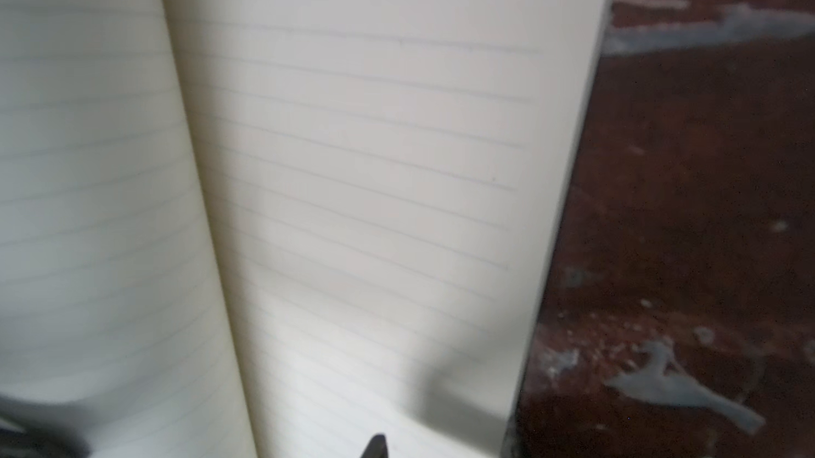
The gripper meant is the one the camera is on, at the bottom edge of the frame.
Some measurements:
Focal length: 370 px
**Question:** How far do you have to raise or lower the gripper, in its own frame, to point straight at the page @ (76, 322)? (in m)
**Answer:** up by 0.034

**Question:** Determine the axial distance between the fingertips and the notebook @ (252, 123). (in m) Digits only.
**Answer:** 0.033

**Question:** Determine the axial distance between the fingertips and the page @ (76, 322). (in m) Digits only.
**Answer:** 0.005

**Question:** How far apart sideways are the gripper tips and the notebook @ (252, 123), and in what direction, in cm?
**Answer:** left by 4.9

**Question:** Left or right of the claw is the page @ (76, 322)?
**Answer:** left

